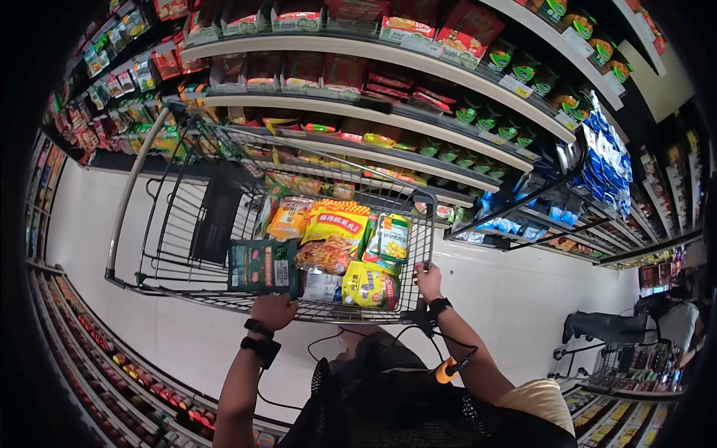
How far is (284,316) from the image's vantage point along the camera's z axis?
0.429m

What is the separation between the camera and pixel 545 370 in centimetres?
134.6

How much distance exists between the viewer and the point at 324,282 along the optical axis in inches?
29.43

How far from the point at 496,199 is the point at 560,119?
1.809 ft

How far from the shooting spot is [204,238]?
0.538 metres

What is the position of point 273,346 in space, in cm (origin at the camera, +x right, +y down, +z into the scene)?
(-20.5, 23.8, 39.3)

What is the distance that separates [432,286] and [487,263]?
1.008 m

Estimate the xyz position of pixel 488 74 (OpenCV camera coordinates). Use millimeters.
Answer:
(285, -382, 416)

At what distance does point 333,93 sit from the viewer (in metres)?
0.558

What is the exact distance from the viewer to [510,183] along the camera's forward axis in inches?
33.04

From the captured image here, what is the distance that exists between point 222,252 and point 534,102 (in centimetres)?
103.5

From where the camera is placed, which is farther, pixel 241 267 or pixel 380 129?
pixel 380 129

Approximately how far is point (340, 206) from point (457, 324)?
1.822ft

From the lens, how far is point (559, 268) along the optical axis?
55.89 inches

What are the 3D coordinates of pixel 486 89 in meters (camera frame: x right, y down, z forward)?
(0.268, -0.332, 0.422)

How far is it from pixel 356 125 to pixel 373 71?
0.809 feet

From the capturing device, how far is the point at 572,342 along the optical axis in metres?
1.349

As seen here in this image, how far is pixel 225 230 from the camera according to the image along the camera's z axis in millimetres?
634

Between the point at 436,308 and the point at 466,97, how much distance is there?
0.555 metres
